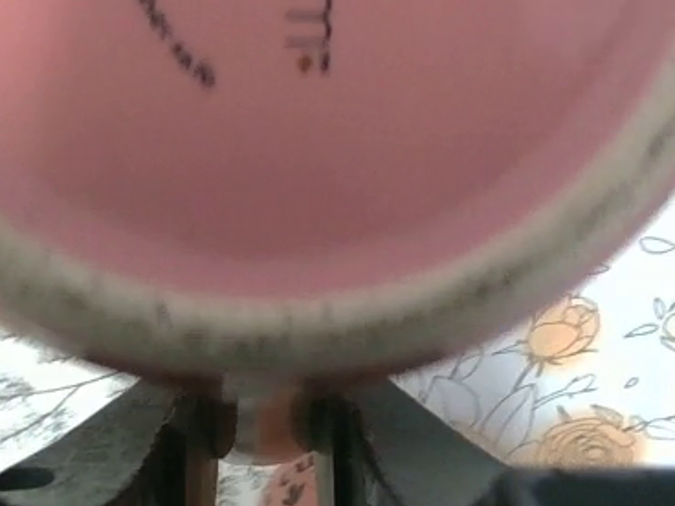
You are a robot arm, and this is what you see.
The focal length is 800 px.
Which is more close to camera, the spot at column 668, row 319 or the spot at column 98, row 294?
spot at column 98, row 294
I need to know which of the spot at column 263, row 44 and the spot at column 232, row 486 is farther from the camera.
spot at column 232, row 486
Check whether the spot at column 408, row 15 lies at a greater depth than the spot at column 580, row 439. (Y/N)
N.
The spot at column 2, row 19 is how far from the camera? Report lengths in inches. Digits only.
2.8
So how far is the spot at column 668, row 319 from the spot at column 232, row 486? Report lengths in inches. Digits only.
4.8
